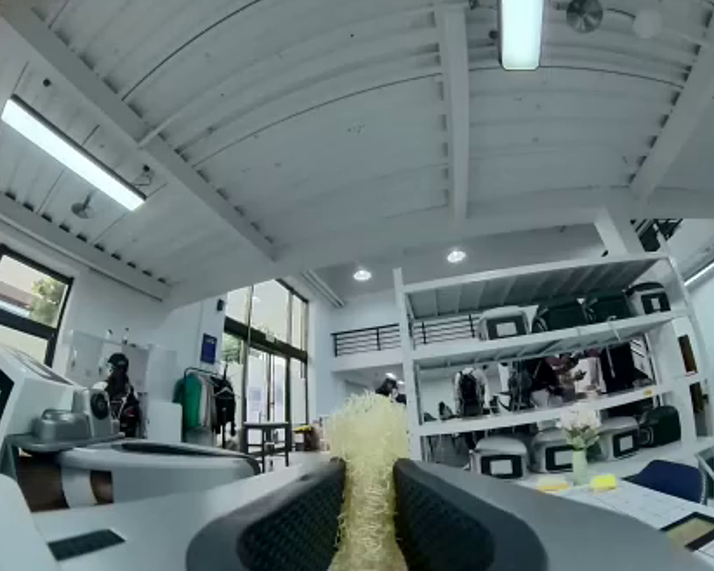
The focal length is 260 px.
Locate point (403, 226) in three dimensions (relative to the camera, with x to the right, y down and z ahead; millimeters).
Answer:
(445, -573, 2500)

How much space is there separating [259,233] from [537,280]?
97.72 inches

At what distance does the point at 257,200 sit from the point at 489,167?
6.579ft

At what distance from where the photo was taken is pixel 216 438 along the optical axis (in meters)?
3.029

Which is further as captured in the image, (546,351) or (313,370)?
(313,370)

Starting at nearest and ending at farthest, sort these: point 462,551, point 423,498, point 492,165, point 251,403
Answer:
point 462,551 < point 423,498 < point 492,165 < point 251,403

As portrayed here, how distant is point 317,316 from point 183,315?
385.3 centimetres

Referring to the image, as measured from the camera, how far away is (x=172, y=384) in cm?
292.2

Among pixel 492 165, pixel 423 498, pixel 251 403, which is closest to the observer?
pixel 423 498

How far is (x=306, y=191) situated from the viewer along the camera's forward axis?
7.360ft

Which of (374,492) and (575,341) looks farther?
(575,341)

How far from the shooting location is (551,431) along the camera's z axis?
1.161 meters

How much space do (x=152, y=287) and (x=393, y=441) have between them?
12.995 ft

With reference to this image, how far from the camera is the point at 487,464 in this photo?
1143 millimetres

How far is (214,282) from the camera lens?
3.033m

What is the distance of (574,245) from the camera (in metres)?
3.689

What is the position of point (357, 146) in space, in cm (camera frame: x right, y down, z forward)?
(-0.6, -103.3, 187.9)

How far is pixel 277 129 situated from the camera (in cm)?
170.0

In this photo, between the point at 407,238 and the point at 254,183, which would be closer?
the point at 254,183

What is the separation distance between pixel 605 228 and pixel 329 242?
8.938ft

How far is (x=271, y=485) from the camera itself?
0.217 ft

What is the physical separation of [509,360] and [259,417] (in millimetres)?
4652

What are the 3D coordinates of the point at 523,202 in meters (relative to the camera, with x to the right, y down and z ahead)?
(1.567, -0.846, 2.234)
